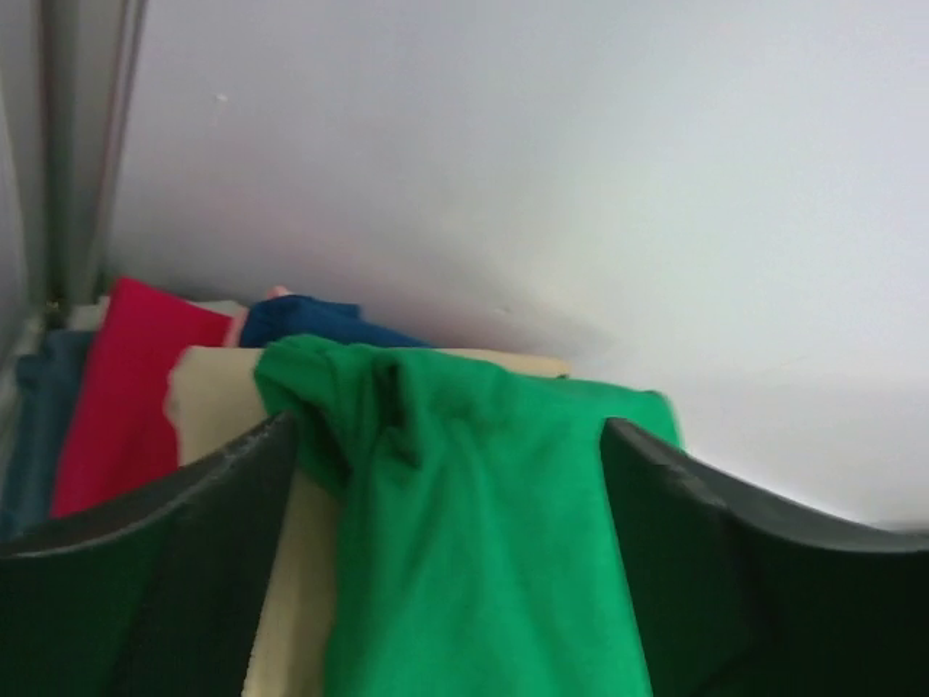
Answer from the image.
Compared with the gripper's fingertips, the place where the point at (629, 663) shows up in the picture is lower.
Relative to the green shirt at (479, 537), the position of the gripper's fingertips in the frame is higher.
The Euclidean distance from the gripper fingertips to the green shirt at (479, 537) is 1.5 inches.
